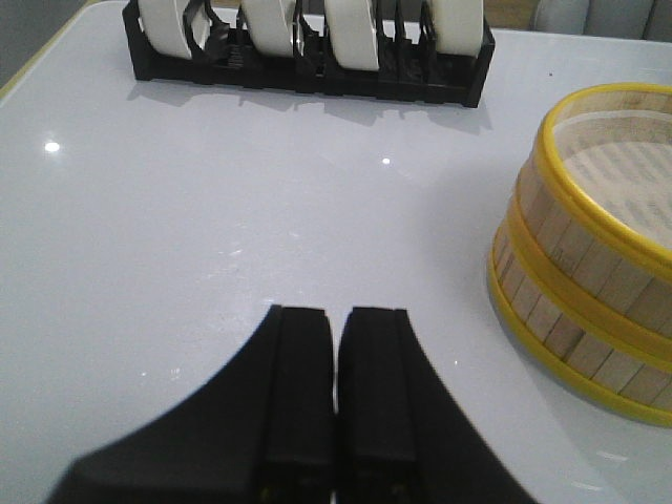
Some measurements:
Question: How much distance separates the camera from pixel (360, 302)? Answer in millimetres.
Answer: About 392 mm.

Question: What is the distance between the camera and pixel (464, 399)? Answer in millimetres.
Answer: Looks like 342 mm.

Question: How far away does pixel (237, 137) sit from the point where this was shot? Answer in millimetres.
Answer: Maybe 533 mm.

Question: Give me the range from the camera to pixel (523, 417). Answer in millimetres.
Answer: It's 335 mm away.

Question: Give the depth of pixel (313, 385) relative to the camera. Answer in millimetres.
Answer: Close to 87 mm.

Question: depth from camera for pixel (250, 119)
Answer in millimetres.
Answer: I'd say 558 mm.

